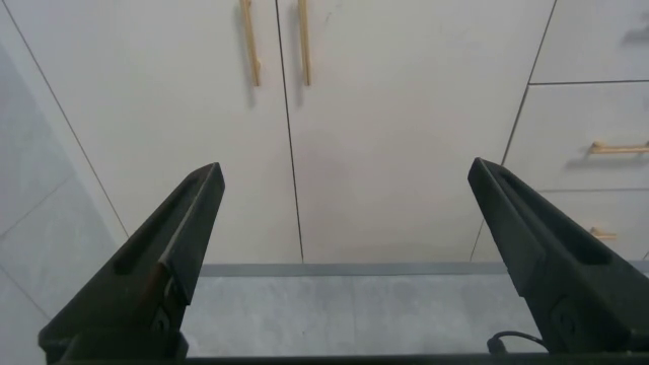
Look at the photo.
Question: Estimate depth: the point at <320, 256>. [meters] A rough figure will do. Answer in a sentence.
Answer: Measured from the camera, the point at <320, 256> is 0.80 meters away.

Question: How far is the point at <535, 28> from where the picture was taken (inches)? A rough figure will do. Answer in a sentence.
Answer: Looking through the camera, the point at <535, 28> is about 20 inches away.

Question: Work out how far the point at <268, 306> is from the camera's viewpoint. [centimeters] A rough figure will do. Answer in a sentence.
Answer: The distance from the camera to the point at <268, 306> is 83 centimeters.

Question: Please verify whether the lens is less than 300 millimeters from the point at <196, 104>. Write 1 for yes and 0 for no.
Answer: 0

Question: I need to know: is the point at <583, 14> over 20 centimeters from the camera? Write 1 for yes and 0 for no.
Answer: 1

